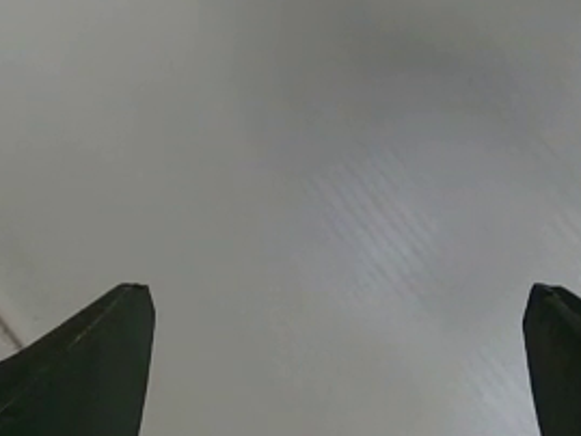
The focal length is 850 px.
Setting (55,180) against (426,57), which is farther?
(55,180)

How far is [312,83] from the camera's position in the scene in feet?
0.99

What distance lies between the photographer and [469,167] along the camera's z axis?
11.48 inches

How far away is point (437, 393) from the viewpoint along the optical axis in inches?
12.68

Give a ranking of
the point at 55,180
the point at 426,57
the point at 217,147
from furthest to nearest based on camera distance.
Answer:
the point at 55,180
the point at 217,147
the point at 426,57

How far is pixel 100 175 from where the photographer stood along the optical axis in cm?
34.7

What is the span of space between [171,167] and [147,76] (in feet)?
0.12

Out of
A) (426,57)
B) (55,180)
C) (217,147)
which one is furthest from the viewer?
(55,180)

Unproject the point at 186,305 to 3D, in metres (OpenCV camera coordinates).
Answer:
(-0.041, 0.035, 0.351)

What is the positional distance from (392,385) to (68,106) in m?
0.17

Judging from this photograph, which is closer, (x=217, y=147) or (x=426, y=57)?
(x=426, y=57)

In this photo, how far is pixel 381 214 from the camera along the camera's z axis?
1.013 ft

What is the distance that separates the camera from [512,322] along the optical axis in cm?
30.3

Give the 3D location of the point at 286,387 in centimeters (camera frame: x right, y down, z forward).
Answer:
(-0.1, 6.8, 34.6)

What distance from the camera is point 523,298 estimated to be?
299 mm

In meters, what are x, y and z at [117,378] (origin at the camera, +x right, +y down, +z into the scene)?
(-0.025, 0.024, 0.129)

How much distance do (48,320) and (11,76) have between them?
4.18 inches

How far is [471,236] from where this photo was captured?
299 millimetres

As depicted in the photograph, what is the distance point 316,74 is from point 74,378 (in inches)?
8.22

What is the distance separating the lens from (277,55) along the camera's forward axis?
305 millimetres

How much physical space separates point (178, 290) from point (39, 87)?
0.322 ft

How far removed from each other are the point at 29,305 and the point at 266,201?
0.415 feet
